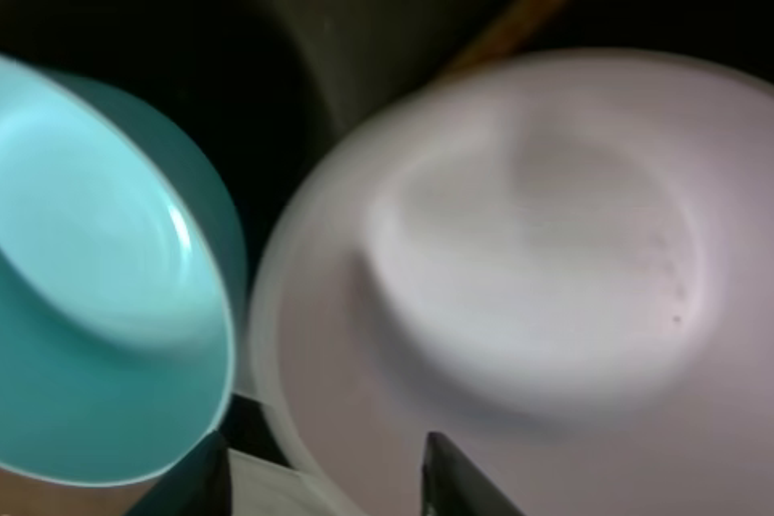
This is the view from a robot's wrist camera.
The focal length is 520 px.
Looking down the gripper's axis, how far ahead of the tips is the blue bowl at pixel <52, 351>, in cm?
8.1
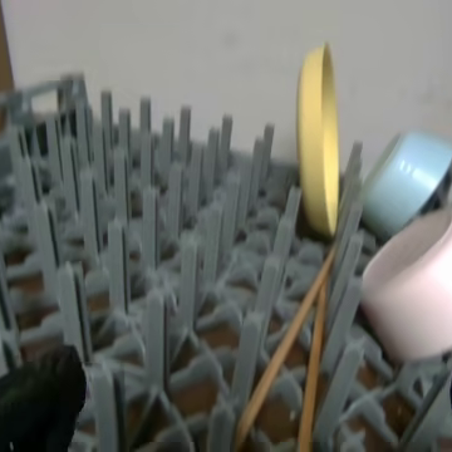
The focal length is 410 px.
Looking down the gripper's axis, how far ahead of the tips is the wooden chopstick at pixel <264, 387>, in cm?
10.9
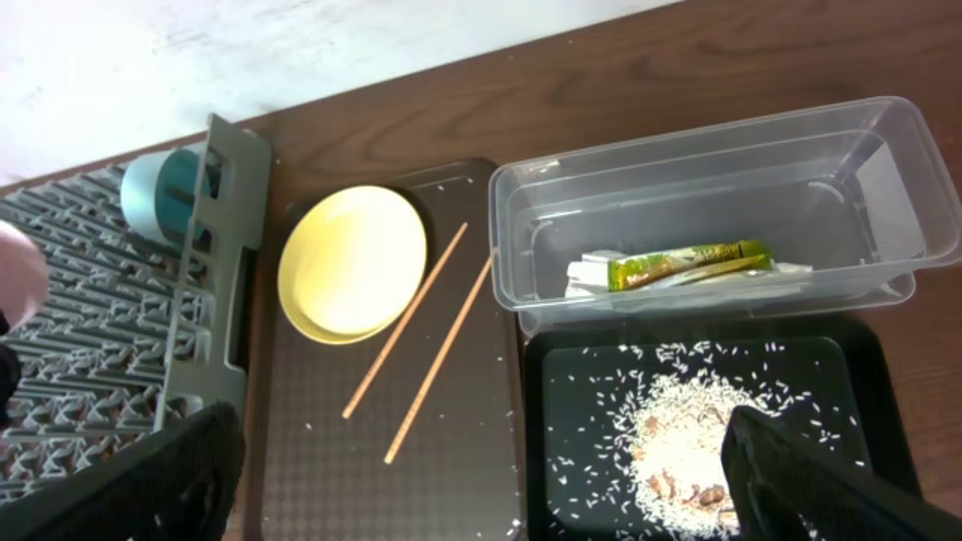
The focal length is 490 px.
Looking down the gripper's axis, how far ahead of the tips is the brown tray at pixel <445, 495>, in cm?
24.8
